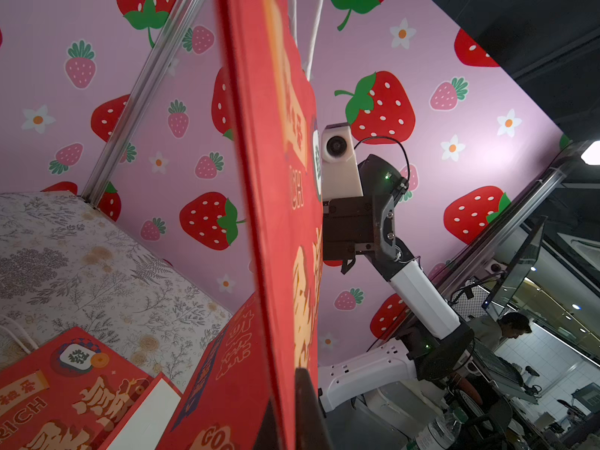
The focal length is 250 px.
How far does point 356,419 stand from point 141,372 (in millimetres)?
617

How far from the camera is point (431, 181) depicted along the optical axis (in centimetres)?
66.2

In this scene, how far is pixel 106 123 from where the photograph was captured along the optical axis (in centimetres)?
68.3

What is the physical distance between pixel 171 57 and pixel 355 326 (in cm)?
87.8

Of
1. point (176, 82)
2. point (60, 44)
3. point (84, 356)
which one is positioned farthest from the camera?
point (176, 82)

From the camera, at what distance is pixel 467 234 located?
682 millimetres

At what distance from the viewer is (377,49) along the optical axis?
0.62 m

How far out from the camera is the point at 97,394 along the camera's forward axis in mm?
378

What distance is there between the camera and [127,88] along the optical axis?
678 millimetres

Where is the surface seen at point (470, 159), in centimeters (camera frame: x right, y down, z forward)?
(43.1, -15.5, 64.2)

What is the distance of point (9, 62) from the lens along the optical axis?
1.446 feet

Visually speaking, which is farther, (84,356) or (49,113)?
(49,113)

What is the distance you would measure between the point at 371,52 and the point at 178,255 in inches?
29.93

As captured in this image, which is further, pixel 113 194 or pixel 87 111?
pixel 113 194

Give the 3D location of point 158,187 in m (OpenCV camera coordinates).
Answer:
(-0.428, -0.104, 0.766)

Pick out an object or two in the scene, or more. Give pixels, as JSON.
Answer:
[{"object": "red sheet", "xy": [279, 233]}]

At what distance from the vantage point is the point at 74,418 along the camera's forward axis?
1.119 feet

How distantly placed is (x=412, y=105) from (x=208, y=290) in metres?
0.77
